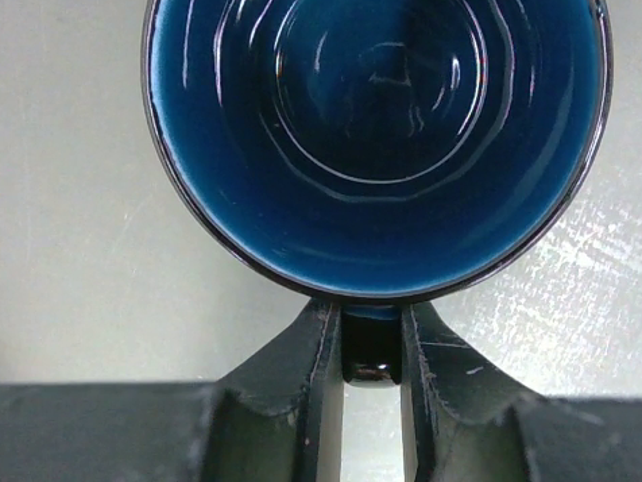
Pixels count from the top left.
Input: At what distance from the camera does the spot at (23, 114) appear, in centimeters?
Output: 20cm
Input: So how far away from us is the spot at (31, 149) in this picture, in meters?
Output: 0.20m
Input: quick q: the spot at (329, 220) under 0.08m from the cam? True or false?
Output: False
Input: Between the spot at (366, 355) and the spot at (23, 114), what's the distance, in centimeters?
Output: 16cm
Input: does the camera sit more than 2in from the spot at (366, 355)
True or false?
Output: True
